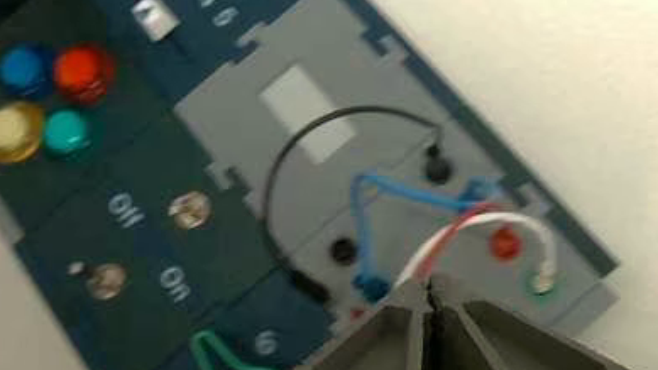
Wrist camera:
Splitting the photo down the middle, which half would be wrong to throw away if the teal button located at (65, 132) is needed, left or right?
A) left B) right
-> A)
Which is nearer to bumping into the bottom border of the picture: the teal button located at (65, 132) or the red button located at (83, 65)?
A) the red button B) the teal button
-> B)
